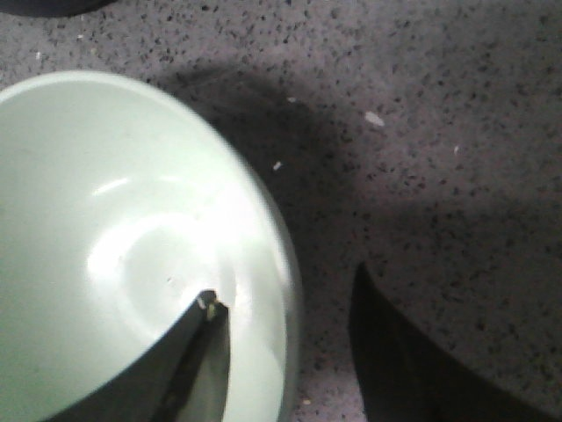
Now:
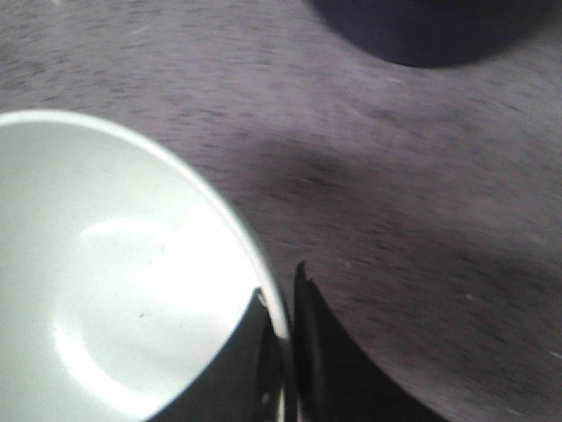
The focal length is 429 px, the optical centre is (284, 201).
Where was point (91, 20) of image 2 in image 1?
out of view
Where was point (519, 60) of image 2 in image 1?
out of view
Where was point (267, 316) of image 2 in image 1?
on the gripper
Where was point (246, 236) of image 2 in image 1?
moved
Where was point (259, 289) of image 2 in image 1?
on the gripper
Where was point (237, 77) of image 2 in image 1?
out of view
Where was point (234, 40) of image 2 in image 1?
out of view
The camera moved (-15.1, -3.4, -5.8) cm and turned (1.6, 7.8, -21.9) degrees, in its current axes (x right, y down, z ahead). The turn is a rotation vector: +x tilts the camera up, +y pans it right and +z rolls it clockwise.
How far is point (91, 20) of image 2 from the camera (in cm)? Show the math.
Same point in image 1: out of view, so can't triangulate
Depth ≈ 26.5 cm
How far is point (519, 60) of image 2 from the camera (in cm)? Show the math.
Same point in image 1: out of view, so can't triangulate
Depth ≈ 22.2 cm
